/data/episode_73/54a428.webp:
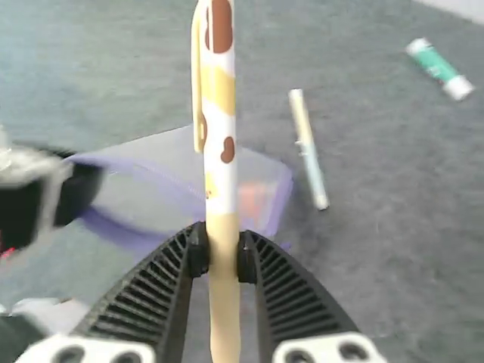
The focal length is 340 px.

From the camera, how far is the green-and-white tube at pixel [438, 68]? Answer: 42.1 centimeters.
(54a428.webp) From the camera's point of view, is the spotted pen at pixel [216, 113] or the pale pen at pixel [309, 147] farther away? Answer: The pale pen.
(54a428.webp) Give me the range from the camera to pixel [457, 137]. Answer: 36.5 centimeters.
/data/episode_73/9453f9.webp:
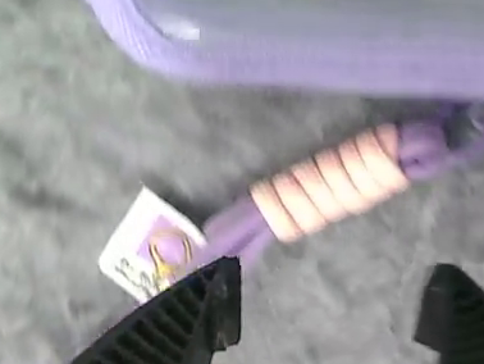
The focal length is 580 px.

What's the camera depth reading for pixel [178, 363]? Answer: 10.0 centimeters.
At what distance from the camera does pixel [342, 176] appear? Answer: 14.7 centimeters.
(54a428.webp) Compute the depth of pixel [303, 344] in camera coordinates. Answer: 7.6 centimeters.
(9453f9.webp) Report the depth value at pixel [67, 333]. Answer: 19.1 centimeters.
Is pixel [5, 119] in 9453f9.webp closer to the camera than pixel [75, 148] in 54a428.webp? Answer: Yes.
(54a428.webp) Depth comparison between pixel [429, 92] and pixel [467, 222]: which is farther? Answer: Pixel [429, 92].
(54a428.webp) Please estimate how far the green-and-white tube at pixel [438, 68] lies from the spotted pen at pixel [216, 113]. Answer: 40.8 centimeters.
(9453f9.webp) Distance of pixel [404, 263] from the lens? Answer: 15.9 centimeters.
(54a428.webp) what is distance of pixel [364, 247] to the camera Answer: 34.3 centimeters.
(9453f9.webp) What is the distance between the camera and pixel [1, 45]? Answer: 15.0 centimeters.
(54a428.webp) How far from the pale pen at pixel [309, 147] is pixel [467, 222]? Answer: 17.1 centimeters.
